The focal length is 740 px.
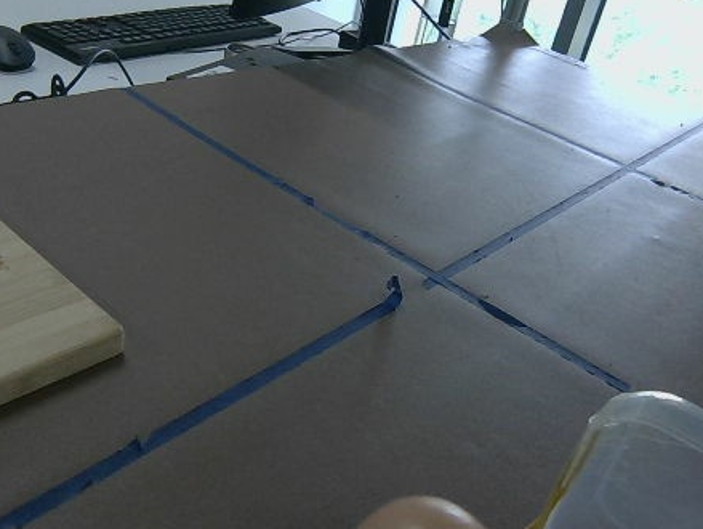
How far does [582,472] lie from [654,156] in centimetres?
73.4

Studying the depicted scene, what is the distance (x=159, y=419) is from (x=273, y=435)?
0.195 feet

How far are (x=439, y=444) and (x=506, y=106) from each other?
64.7 cm

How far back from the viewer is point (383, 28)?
3.779ft

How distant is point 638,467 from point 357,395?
0.670 ft

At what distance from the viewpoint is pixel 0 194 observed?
550 millimetres

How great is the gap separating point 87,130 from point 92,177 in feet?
0.292

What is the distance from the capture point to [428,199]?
2.236ft

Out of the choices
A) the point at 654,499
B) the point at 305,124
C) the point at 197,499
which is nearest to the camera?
the point at 654,499

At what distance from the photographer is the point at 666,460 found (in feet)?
0.805

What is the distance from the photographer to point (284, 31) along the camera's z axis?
1.383 metres

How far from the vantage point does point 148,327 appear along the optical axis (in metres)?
0.453

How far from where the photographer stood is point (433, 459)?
0.403 m

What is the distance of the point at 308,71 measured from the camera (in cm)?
92.8

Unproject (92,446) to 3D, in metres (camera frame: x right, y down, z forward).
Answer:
(-0.126, 0.089, 0.368)

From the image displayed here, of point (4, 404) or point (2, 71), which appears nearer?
point (4, 404)

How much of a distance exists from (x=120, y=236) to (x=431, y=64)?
2.146ft

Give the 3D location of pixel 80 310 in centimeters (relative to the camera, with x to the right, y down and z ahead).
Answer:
(-15.1, 2.5, 42.1)

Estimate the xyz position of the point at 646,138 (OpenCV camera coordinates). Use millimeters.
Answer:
(386, -165, 964)

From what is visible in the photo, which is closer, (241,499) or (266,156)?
(241,499)

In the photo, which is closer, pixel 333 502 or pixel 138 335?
pixel 333 502

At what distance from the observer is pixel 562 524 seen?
287mm

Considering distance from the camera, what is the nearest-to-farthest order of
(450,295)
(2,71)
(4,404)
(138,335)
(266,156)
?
(4,404), (138,335), (450,295), (266,156), (2,71)
